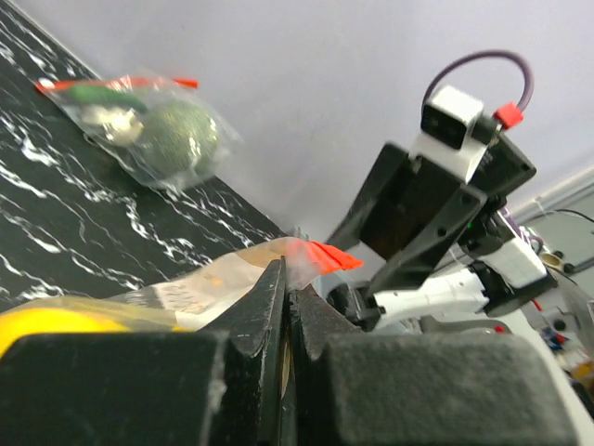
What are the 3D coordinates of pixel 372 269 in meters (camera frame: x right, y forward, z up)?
(0.205, 0.910, -0.111)

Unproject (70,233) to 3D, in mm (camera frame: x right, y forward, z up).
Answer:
(-253, 414, -9)

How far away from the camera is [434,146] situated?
31.8 centimetres

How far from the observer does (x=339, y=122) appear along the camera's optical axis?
698 mm

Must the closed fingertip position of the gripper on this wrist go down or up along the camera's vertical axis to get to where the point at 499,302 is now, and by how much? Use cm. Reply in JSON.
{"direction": "down", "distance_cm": 9.3}

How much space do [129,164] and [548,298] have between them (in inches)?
35.05

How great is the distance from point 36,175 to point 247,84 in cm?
38.4

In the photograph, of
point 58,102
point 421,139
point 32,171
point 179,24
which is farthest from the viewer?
point 179,24

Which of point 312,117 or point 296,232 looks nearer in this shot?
point 312,117

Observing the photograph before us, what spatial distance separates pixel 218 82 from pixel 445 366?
0.707 m

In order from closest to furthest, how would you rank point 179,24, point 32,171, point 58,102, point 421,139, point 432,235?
point 432,235
point 421,139
point 32,171
point 58,102
point 179,24

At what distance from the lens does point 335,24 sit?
1.974ft

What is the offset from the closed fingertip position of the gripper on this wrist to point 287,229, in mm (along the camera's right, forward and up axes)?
(-6, 691, 11)

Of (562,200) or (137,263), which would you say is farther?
(562,200)

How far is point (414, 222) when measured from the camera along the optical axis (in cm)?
32.9

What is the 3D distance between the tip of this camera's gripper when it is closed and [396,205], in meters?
0.215

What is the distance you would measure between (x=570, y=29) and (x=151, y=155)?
27.47 inches

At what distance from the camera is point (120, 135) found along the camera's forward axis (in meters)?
0.529

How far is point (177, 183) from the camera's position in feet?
1.724

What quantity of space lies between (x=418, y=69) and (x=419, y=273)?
1.538 ft

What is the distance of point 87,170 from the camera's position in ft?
1.591

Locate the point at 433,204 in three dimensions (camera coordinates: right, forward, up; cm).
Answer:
(12.6, 31.8, 1.8)

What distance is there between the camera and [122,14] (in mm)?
612

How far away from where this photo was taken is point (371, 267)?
905 mm

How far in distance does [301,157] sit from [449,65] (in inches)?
12.22

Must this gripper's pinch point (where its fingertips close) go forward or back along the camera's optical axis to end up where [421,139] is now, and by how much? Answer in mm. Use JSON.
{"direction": "forward", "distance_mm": 175}
